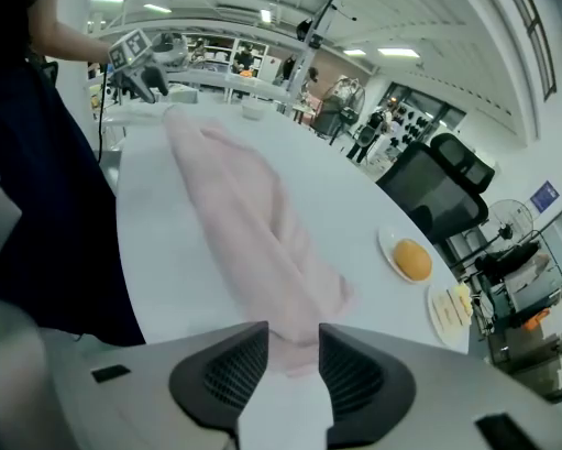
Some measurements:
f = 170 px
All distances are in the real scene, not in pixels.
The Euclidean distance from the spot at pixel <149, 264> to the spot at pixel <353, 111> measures 2146 mm.
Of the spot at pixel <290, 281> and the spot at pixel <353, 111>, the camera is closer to the spot at pixel <290, 281>.
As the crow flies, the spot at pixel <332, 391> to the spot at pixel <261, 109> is 751 mm.
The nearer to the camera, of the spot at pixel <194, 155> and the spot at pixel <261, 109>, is the spot at pixel <194, 155>.
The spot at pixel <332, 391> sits 74 mm from the camera.
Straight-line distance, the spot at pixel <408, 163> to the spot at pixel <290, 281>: 932 mm.
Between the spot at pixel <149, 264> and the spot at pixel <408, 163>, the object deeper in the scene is the spot at pixel <408, 163>.
